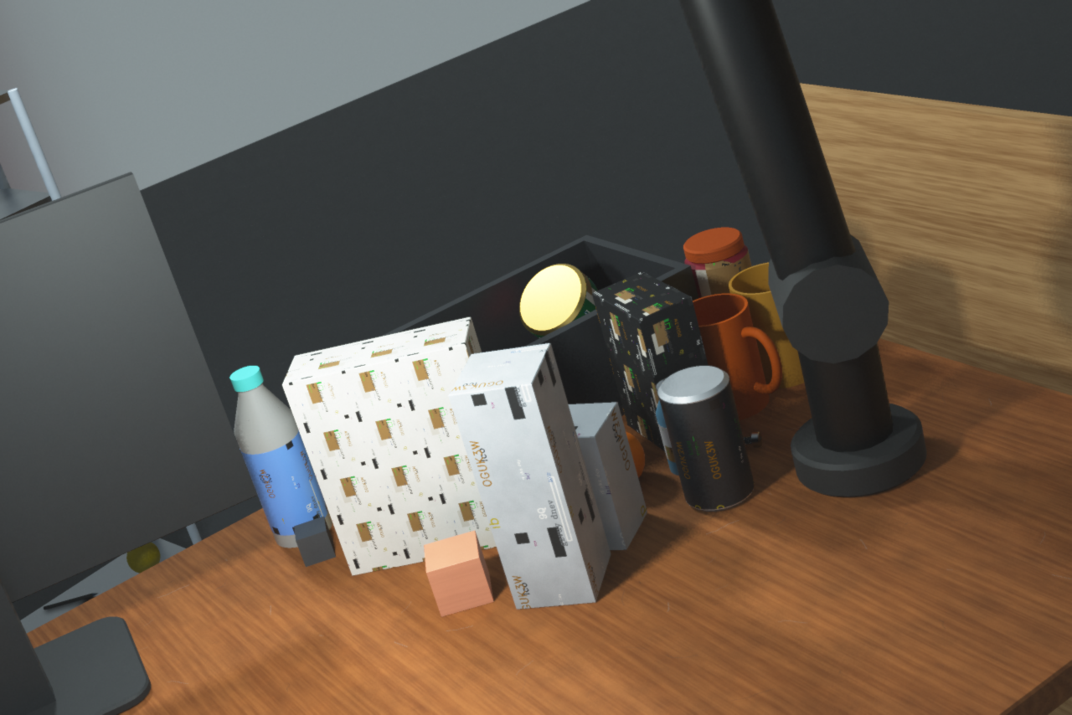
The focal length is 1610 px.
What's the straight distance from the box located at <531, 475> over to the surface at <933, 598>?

0.34 metres

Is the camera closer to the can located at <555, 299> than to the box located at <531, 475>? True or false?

false

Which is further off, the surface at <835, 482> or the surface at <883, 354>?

the surface at <883, 354>

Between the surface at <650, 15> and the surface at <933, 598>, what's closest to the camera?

the surface at <933, 598>

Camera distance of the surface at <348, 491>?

1.51 metres

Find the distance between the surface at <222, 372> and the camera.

4.18 metres

